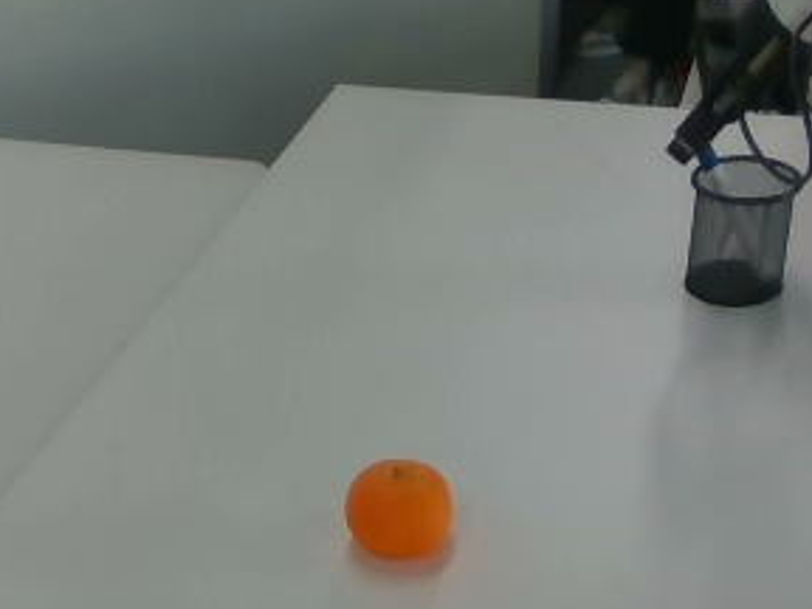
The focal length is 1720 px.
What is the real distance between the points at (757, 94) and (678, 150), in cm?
8.4
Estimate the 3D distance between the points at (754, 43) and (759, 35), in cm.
0.9
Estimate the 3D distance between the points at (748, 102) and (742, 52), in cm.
5.2
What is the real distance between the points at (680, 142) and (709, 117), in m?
0.069
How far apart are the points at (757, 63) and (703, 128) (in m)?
0.064
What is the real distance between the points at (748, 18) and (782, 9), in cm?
4.8
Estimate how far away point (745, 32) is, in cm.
129.7
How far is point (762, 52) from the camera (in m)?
1.290
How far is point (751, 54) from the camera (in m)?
1.299
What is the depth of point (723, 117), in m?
1.318
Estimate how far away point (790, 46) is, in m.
1.271
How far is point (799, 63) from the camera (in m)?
1.283
